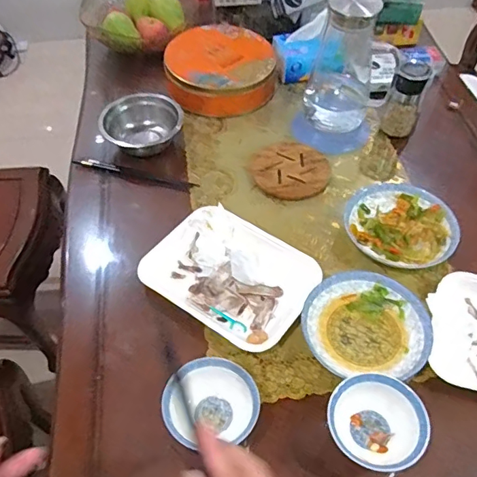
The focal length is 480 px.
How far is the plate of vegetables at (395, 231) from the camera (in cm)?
80.2
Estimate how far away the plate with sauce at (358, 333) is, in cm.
69.3
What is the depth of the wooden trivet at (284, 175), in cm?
89.3
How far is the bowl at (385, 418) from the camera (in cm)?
59.8
